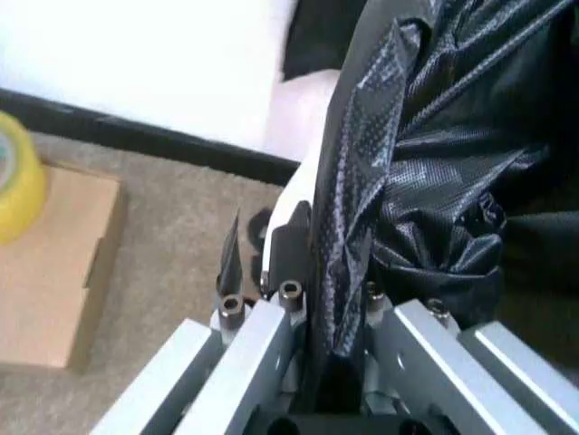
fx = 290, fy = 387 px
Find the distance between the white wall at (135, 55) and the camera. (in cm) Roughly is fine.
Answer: 38
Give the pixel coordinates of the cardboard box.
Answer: (53, 263)
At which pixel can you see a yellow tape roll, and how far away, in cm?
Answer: (14, 181), 32 cm
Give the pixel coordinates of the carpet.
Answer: (171, 236)
